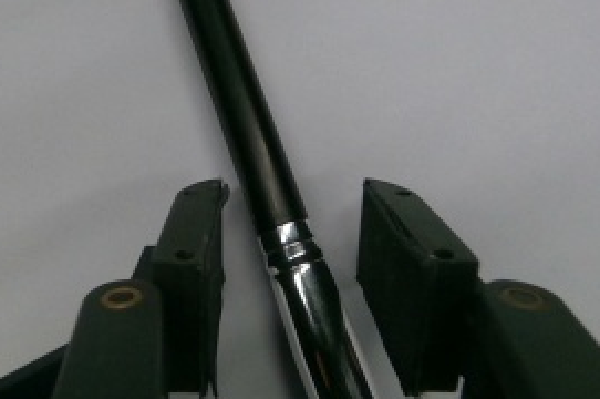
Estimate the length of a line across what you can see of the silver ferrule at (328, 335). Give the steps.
Physical size ≈ 1.2 cm
Endpoints: (292, 349), (348, 328)
Size in the image = √((348 - 292)² + (349 - 328)²) = 60 px
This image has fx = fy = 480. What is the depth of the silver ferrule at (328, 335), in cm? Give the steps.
Distance = focal length × physical size / size in the image = 480 × 1.2 / 60 = 9.6 cm
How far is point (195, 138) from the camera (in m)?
0.117
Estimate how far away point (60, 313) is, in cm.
10.9
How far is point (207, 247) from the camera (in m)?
0.075
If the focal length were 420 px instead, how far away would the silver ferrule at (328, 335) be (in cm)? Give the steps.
Distance = focal length × physical size / size in the image = 420 × 1.2 / 60 = 8.4 cm
